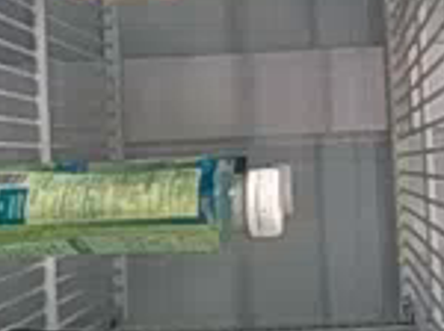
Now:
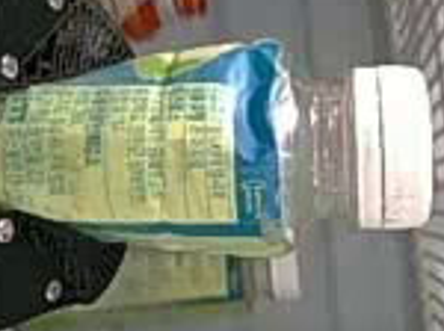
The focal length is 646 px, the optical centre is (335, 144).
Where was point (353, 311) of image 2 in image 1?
[338, 238]
